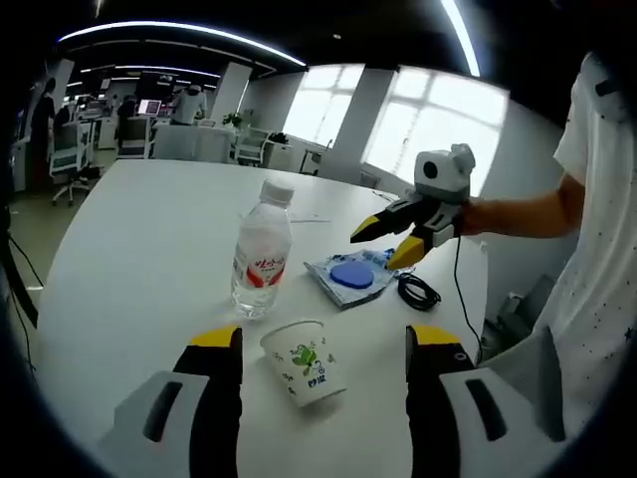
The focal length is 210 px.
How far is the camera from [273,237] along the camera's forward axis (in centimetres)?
20.0

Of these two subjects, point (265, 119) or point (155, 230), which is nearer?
point (155, 230)

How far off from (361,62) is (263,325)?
416.1 cm

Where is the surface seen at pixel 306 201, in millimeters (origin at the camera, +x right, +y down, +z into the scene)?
(-69, -131, 776)

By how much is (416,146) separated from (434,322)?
2630 millimetres

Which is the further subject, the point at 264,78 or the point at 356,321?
the point at 264,78

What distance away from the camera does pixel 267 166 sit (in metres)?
3.293

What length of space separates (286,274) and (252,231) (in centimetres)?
17.9

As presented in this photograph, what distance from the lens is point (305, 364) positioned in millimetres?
164

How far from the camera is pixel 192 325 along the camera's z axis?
20.0 cm

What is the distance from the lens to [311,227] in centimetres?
58.1

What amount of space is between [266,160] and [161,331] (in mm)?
3508

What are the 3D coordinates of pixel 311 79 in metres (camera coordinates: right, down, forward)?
(-0.294, -3.466, 3.655)

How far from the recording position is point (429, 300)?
418mm

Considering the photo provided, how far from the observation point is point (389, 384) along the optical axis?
21.6 centimetres

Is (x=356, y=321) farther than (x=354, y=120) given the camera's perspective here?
No

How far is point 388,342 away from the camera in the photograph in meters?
0.291

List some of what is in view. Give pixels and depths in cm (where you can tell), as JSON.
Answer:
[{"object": "coiled black cable", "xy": [418, 292]}, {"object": "water bottle", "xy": [263, 250]}, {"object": "blue packet", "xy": [350, 276], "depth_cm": 40.3}, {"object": "tipped paper cup", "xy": [305, 360], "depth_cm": 16.7}]
